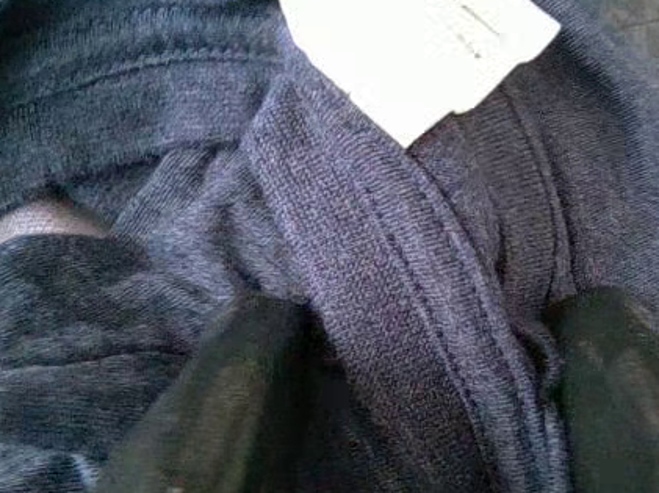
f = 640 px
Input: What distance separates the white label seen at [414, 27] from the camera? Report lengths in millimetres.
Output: Around 91 mm.
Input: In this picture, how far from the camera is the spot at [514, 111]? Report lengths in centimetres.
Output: Around 9.1 cm.
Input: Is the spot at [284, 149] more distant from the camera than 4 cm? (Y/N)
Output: Y.
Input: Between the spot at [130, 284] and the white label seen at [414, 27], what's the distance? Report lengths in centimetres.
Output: Around 5.5 cm.
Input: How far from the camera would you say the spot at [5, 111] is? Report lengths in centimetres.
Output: Around 10.4 cm.
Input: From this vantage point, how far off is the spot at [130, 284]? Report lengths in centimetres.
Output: Around 9.5 cm.
